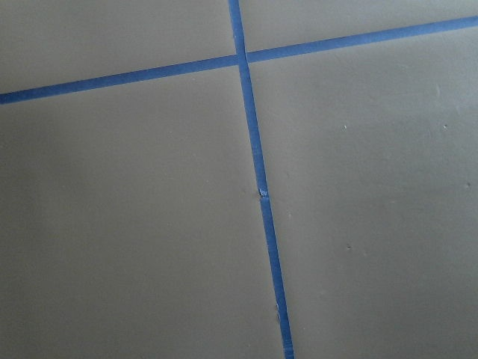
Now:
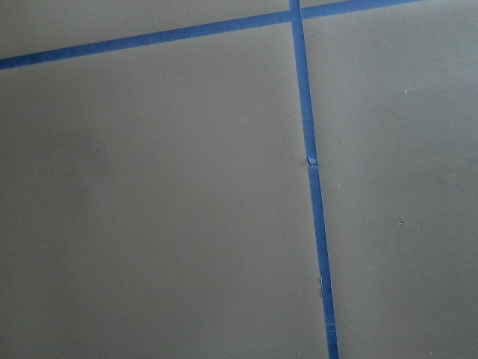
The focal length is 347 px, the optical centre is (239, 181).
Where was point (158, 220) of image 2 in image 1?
[117, 255]
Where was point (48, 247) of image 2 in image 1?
[6, 287]
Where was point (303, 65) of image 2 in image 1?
[251, 104]
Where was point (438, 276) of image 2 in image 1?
[386, 297]
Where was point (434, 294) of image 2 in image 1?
[383, 314]
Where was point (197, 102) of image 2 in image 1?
[152, 141]
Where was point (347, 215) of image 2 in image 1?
[299, 242]
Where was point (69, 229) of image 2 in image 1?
[26, 268]
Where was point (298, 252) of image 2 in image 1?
[254, 280]
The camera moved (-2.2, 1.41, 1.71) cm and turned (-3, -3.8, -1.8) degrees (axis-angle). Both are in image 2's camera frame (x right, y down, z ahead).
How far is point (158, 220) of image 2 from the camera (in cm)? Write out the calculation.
Match in image 1: (117, 255)
Lens distortion: small
Corrected for the turn = (117, 255) rotated by (3, 3.8, 1.8) degrees = (141, 231)
Disparity in x = 141 − 158 = -17 px
Pixels from centre = 141 − 239 = -98 px
Depth = (focal length × move right − pixels from centre × move ahead) ÷ disparity = (347 × (-2.2) − (-98) × 1.71) ÷ (-17) = (-763.4 − (-167.58)) ÷ (-17) = -595.82 ÷ (-17) = 35.0 cm
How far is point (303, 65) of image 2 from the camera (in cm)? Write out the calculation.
Match in image 1: (251, 104)
Lens distortion: small
Corrected for the turn = (251, 104) rotated by (3, 3.8, 1.8) degrees = (277, 85)
Disparity in x = 277 − 303 = -26 px
Pixels from centre = 277 − 239 = 38 px
Depth = (focal length × move right − pixels from centre × move ahead) ÷ disparity = (347 × (-2.2) − 38 × 1.71) ÷ (-26) = (-763.4 − 64.98) ÷ (-26) = -828.38 ÷ (-26) = 31.9 cm
